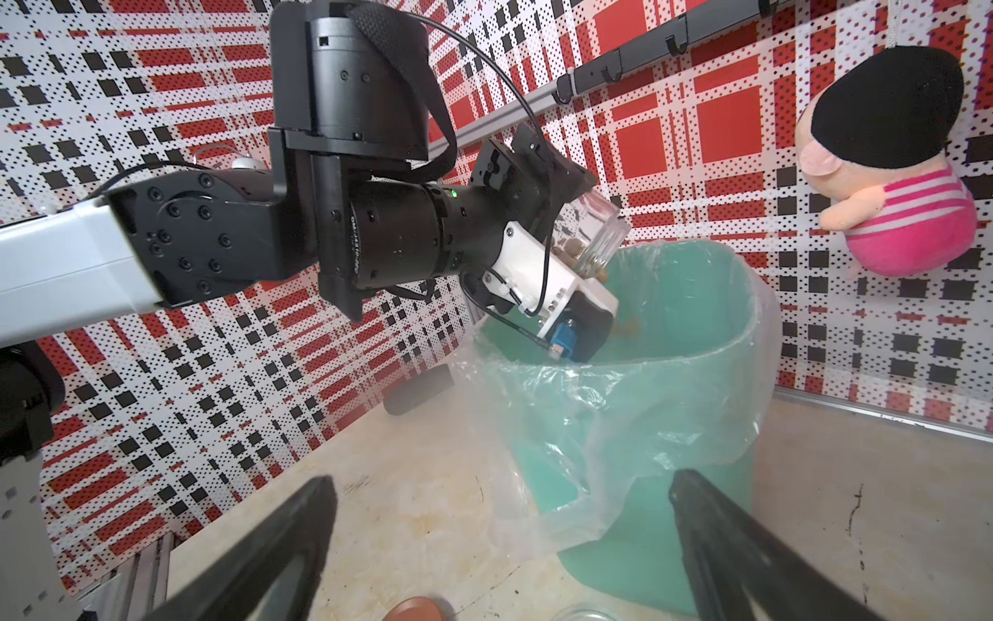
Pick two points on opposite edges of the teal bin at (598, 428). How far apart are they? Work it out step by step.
Physical size ~ 18.8 cm
Opposite edges: (456, 380), (754, 438)
Apparent size = sqrt((754 - 456)**2 + (438 - 380)**2) = 304 px
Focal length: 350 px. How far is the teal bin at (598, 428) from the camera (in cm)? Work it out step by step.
Depth = focal length * physical size / apparent size = 350 * 18.8 / 304 = 21.6 cm
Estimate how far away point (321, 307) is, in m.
0.753
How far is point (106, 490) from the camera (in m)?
0.562
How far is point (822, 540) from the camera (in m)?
0.325
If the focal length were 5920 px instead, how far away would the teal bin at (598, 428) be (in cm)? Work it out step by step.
Depth = focal length * physical size / apparent size = 5920 * 18.8 / 304 = 366.1 cm
